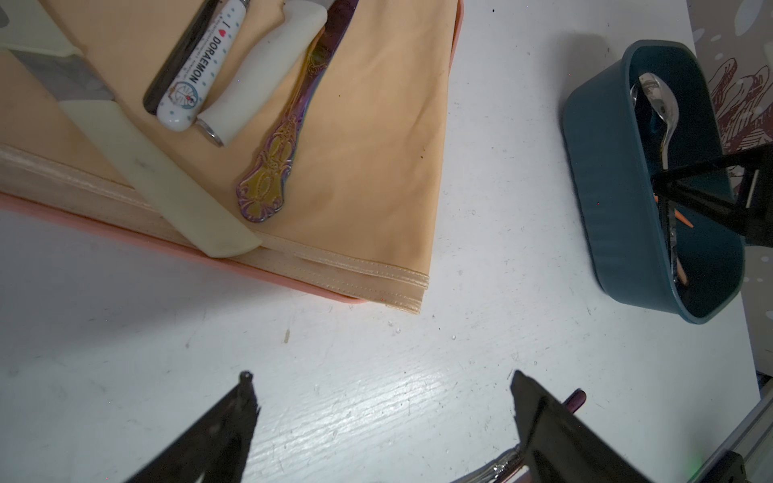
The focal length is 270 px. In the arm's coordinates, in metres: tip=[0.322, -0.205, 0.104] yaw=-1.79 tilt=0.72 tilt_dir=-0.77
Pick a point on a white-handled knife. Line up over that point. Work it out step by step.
White-handled knife: pixel (269, 61)
Where the gripper would land: (327, 336)
Gap right in the picture ≈ -0.043 m
Gap up in the picture ≈ 0.153 m
Picture right, in the arm's axes = (cos(yaw), sin(yaw)) = (cos(-1.79), sin(-1.79)) = (-0.217, -0.976)
Picture up, in the arm's axes = (-sin(yaw), cos(yaw)) = (0.976, -0.217)
Move = gap right · picture right + gap up · picture up = -0.043 · (-0.217, -0.976) + 0.153 · (0.976, -0.217) = (0.159, 0.009) m
Goal = tip + move = (0.322, -0.205) + (0.159, 0.009) = (0.481, -0.196) m
Distance to move = √(0.159² + 0.009²) = 0.159 m
Lined up to begin with (within 0.02 m)? 0.159 ≥ 0.02, so no
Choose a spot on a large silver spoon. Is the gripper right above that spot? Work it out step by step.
Large silver spoon: pixel (661, 98)
Where the gripper would land: (327, 336)
Gap right in the picture ≈ 0.325 m
Gap up in the picture ≈ 0.206 m
Picture right, in the arm's axes = (cos(yaw), sin(yaw)) = (cos(-1.79), sin(-1.79)) = (-0.217, -0.976)
Picture up, in the arm's axes = (-sin(yaw), cos(yaw)) = (0.976, -0.217)
Move = gap right · picture right + gap up · picture up = 0.325 · (-0.217, -0.976) + 0.206 · (0.976, -0.217) = (0.131, -0.362) m
Goal = tip + move = (0.322, -0.205) + (0.131, -0.362) = (0.453, -0.567) m
Distance to move = √(0.131² + (-0.362)²) = 0.385 m
Lined up (within 0.02 m)? 0.385 ≥ 0.02, so no
